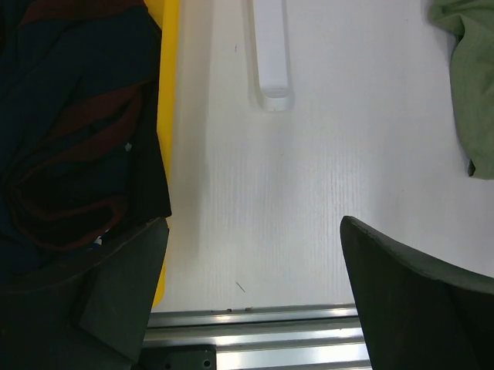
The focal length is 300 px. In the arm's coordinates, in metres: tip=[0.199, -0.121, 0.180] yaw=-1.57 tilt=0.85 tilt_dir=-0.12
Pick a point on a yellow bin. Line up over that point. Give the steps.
Yellow bin: at (168, 18)
Going straight down, the gripper lands at: (232, 198)
Gap right in the picture ≈ -0.055 m
Gap up in the picture ≈ 0.150 m
Picture right, in the arm's axes = (cos(yaw), sin(yaw)) = (cos(-1.57), sin(-1.57)) = (0.001, -1.000)
Picture up, in the arm's axes = (-sin(yaw), cos(yaw)) = (1.000, 0.001)
Move = gap right × picture right + gap up × picture up = -0.055 × (0.001, -1.000) + 0.150 × (1.000, 0.001) = (0.150, 0.055) m
New position = tip + move = (0.199, -0.121) + (0.150, 0.055) = (0.349, -0.066) m
Distance to move = √(0.150² + 0.055²) = 0.160 m
Lined up before moving (within 0.02 m)? 0.160 ≥ 0.02, so no
